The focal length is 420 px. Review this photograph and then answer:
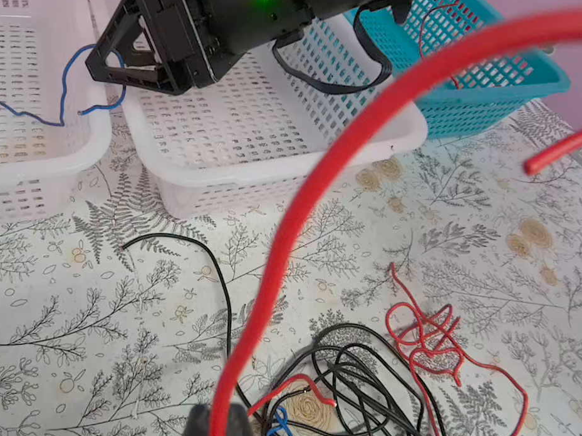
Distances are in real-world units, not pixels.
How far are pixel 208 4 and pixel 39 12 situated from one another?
336 mm

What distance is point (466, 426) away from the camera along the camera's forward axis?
0.377 m

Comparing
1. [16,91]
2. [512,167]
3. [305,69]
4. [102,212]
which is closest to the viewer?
[102,212]

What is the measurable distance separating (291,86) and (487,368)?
0.340 metres

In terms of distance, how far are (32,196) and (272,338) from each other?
21.4cm

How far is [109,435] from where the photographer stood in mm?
273

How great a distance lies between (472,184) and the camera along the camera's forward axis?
556 millimetres

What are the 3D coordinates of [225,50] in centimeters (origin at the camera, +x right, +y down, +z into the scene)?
(-4.3, -9.8, 25.4)

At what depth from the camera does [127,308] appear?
1.050 ft

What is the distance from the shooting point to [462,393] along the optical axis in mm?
392

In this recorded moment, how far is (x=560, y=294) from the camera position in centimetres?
50.0

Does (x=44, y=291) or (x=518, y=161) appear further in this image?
(x=518, y=161)

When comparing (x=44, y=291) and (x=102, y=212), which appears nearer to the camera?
(x=44, y=291)

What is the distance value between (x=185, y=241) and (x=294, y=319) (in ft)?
0.375

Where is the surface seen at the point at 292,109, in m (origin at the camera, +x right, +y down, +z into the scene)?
(-0.002, -0.124, 0.511)

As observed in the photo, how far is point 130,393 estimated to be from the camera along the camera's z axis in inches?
11.47

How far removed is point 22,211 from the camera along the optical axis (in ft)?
0.978

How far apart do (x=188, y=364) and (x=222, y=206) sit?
0.420 feet

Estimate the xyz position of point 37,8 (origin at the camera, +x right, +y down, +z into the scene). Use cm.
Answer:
(-29.7, -23.0, 43.5)

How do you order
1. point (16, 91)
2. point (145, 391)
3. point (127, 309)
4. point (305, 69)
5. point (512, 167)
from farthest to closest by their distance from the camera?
point (512, 167) → point (305, 69) → point (16, 91) → point (127, 309) → point (145, 391)

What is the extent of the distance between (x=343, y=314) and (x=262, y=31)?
9.51 inches

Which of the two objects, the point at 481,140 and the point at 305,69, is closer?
the point at 305,69

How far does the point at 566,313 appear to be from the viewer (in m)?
0.488
